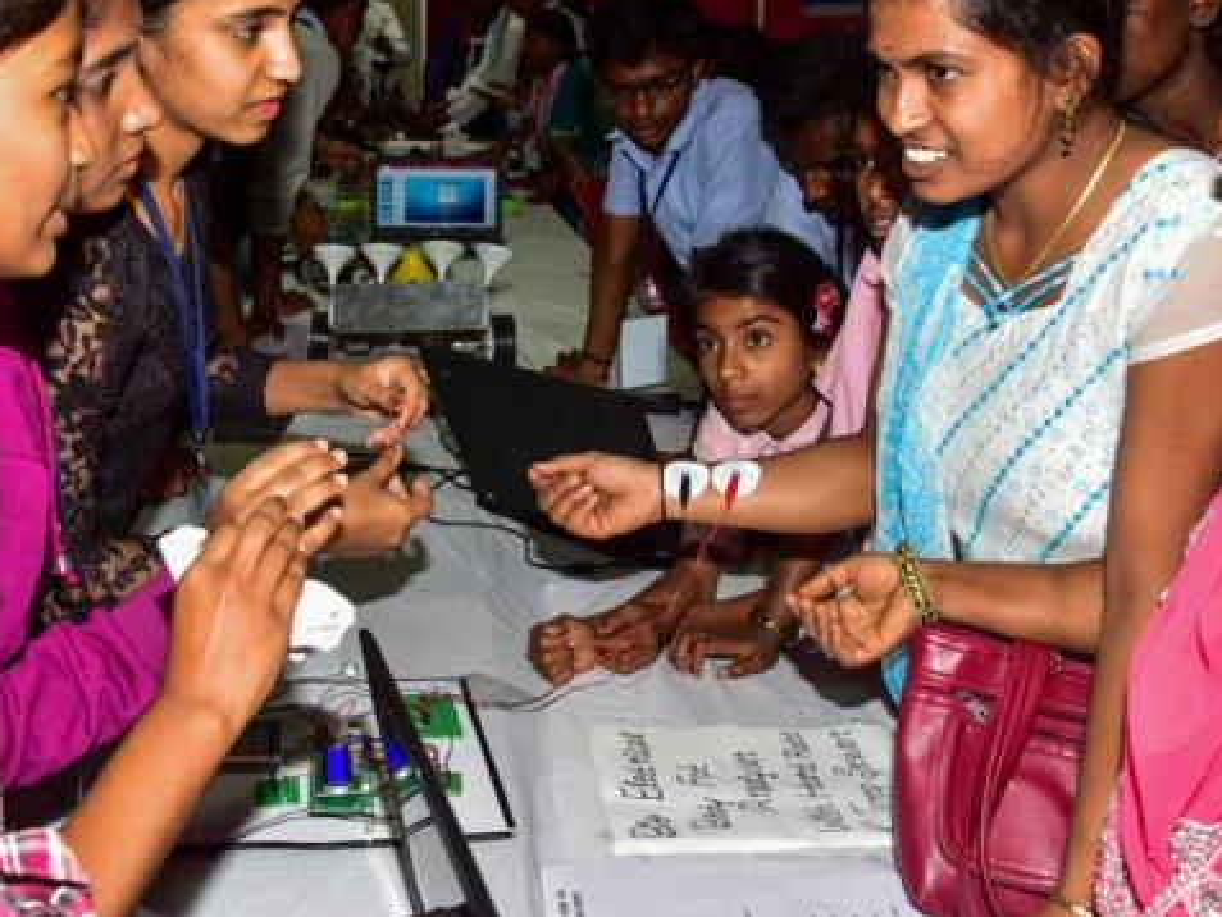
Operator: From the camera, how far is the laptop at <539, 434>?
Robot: approx. 2.23 meters
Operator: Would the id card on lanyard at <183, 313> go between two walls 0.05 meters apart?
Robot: yes
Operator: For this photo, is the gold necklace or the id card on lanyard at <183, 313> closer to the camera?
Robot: the gold necklace
